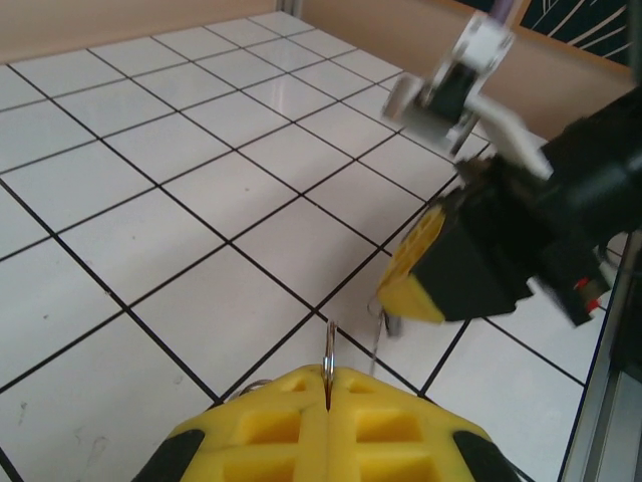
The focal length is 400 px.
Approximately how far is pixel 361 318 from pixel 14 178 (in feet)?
1.108

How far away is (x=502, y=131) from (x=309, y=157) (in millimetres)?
304

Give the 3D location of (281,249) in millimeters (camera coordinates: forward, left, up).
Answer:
(356, 34, -6)

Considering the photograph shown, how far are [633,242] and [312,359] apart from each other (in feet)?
1.347

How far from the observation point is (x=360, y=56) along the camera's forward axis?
0.692 m

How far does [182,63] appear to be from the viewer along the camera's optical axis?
22.24 inches

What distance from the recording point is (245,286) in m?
0.322

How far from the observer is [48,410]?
0.237m

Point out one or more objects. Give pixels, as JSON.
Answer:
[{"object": "keyring", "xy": [330, 349]}]

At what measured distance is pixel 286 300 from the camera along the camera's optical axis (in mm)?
319

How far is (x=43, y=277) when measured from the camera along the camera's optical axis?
0.296 metres

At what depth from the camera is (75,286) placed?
29.6 centimetres

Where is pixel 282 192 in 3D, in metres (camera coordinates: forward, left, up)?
(0.409, 0.038, 0.052)

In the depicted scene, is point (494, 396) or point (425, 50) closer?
point (494, 396)

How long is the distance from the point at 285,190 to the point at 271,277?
116 millimetres

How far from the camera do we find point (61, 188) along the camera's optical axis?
0.361m

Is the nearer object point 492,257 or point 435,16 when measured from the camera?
point 492,257

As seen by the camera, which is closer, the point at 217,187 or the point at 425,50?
the point at 217,187
